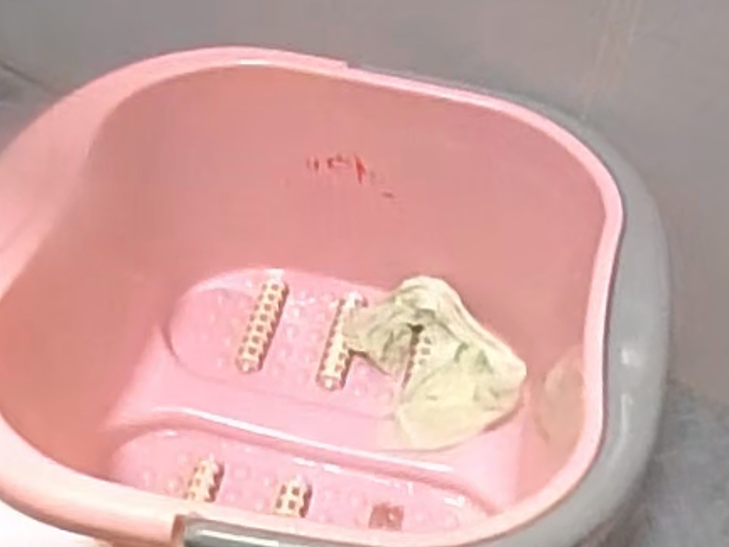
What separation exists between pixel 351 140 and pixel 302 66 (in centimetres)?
6.4

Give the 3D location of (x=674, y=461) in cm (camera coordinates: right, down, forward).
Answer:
(21.4, 13.1, 68.9)

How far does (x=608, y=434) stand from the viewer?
45.4 centimetres

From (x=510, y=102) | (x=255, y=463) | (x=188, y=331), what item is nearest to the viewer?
(x=510, y=102)

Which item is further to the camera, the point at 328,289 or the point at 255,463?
the point at 328,289

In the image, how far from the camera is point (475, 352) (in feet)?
2.323

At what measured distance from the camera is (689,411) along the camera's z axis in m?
0.700

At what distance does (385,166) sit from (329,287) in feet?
0.441

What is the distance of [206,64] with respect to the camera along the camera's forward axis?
2.050 feet

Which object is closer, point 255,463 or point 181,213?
point 255,463

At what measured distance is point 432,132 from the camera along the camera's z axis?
0.631 m

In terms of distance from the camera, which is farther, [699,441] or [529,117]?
[699,441]

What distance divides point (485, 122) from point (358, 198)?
0.411ft

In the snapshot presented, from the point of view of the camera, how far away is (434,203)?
2.255 ft

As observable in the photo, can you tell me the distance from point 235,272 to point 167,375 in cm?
10.6

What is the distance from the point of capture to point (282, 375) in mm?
720

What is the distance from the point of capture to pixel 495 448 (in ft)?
2.150

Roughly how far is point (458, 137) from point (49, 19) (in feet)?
2.321

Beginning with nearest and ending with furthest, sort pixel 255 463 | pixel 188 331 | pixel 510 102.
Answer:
1. pixel 510 102
2. pixel 255 463
3. pixel 188 331

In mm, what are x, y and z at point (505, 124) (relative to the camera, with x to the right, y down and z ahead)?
(89, -94, 612)

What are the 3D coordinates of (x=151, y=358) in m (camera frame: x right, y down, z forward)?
(-0.158, 0.063, 0.704)

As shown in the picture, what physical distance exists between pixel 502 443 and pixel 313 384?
0.145 metres

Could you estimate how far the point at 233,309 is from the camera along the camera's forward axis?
0.750 m
